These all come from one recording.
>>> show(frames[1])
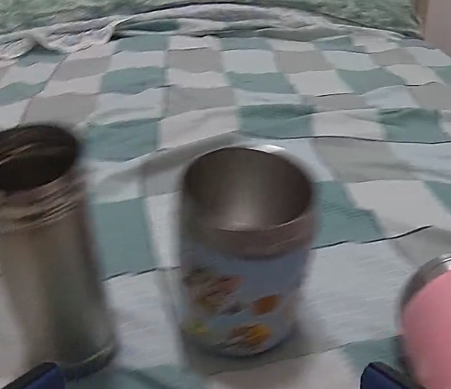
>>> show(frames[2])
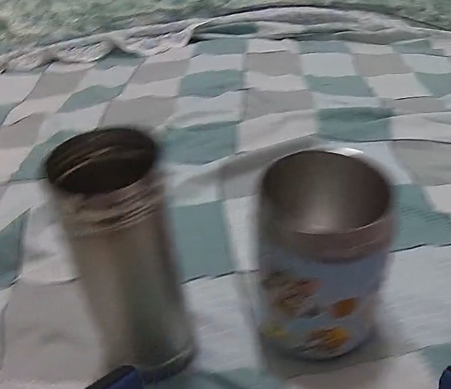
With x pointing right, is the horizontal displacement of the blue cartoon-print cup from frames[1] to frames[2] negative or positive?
positive
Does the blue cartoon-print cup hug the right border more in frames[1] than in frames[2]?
no
